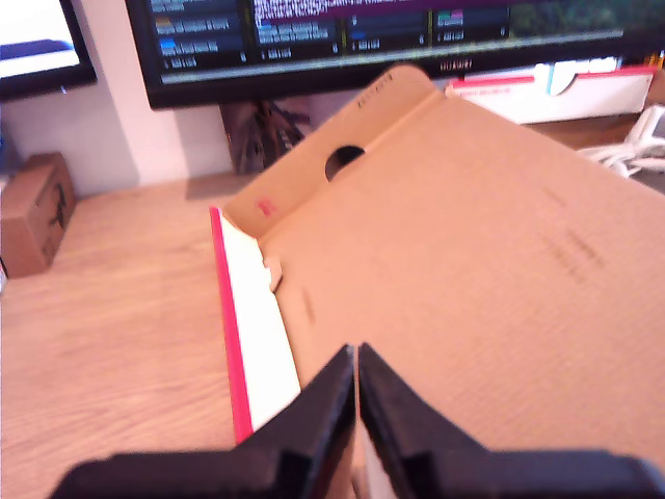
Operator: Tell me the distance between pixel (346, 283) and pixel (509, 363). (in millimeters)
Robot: About 123 mm
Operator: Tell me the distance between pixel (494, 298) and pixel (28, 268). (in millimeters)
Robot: About 367 mm
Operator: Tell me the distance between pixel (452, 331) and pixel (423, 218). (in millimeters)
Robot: About 88 mm
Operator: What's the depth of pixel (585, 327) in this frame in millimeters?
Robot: About 184 mm
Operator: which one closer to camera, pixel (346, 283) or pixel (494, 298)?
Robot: Pixel (494, 298)
